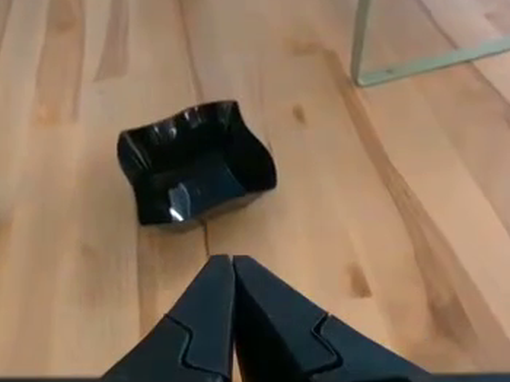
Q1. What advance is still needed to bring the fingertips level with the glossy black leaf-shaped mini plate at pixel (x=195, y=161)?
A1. The glossy black leaf-shaped mini plate at pixel (x=195, y=161): 22.2 cm.

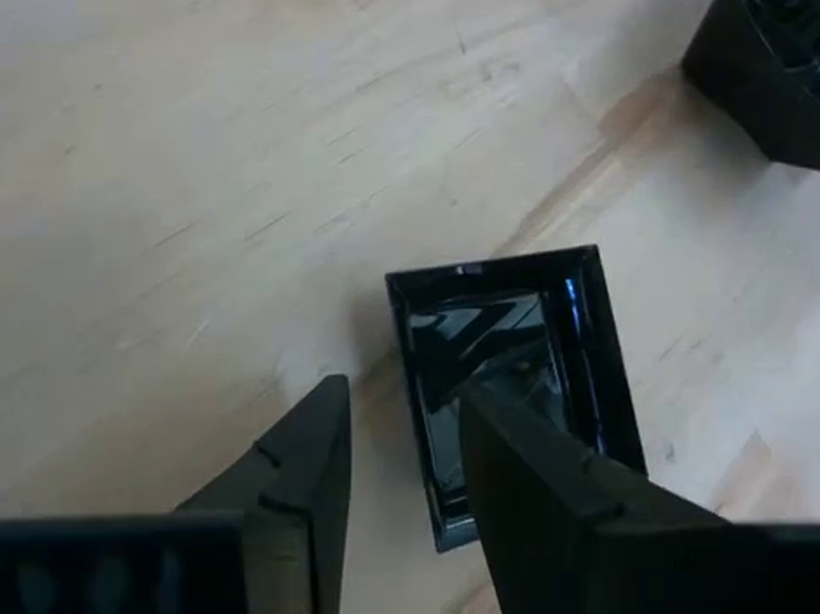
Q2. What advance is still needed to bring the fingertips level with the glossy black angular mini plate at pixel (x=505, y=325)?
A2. The glossy black angular mini plate at pixel (x=505, y=325): 3.6 cm.

